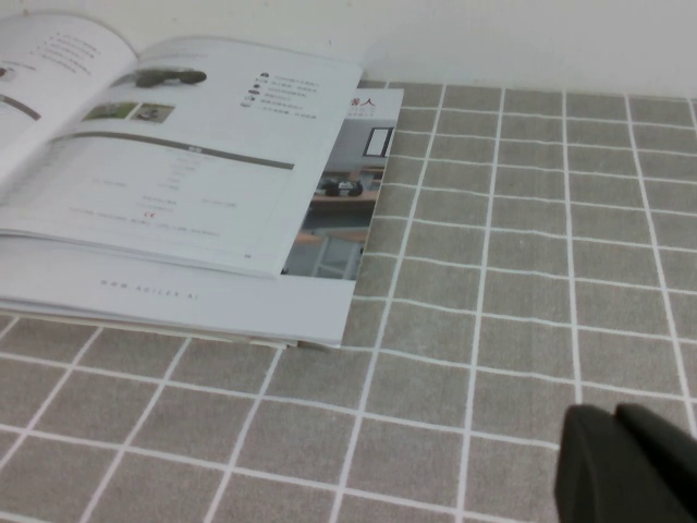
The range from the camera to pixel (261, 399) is 31.3 cm.
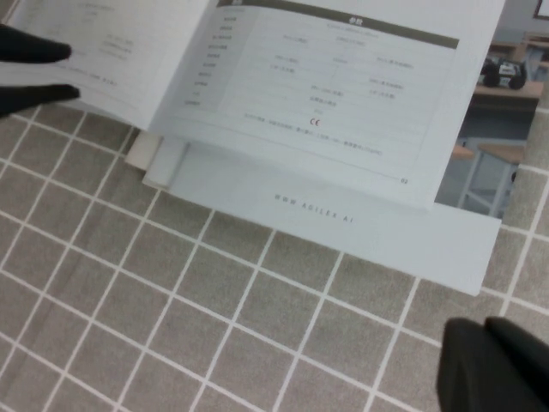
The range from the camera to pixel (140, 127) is 39.3 cm.
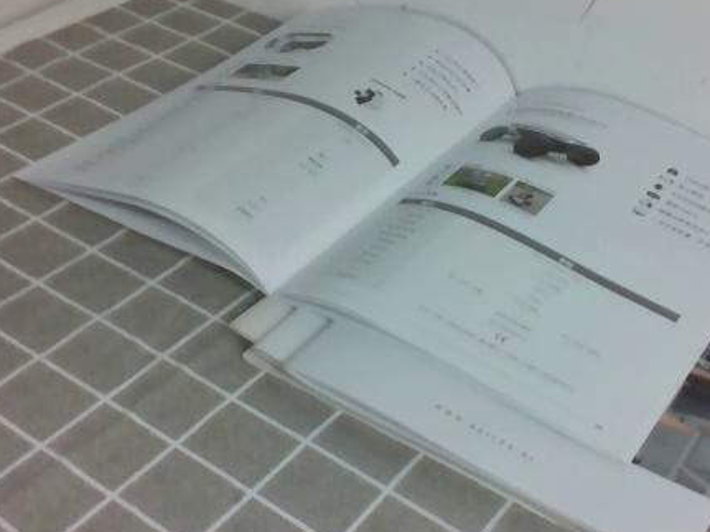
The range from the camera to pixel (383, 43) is 71.1 cm.
